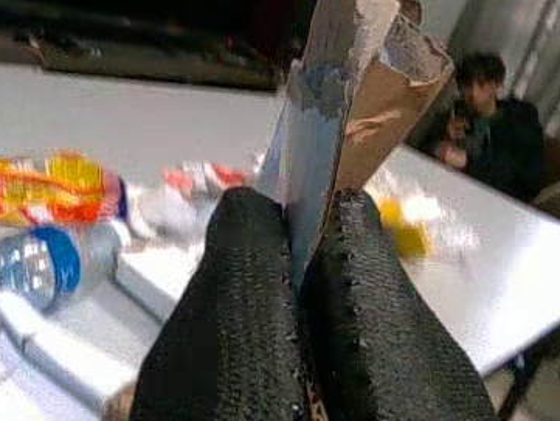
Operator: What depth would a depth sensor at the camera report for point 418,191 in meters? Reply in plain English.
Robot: Looking through the camera, point 418,191 is about 0.761 meters away.
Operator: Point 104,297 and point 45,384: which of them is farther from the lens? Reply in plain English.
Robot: Comparing point 104,297 with point 45,384, the object at greater depth is point 104,297.
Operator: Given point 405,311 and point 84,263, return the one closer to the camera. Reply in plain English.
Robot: Of point 405,311 and point 84,263, the camera is closer to point 405,311.
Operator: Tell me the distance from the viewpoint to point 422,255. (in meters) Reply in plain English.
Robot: Point 422,255 has a depth from the camera of 0.675 meters.
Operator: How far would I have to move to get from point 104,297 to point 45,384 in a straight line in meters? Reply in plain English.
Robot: The Euclidean distance from point 104,297 to point 45,384 measures 0.110 meters.
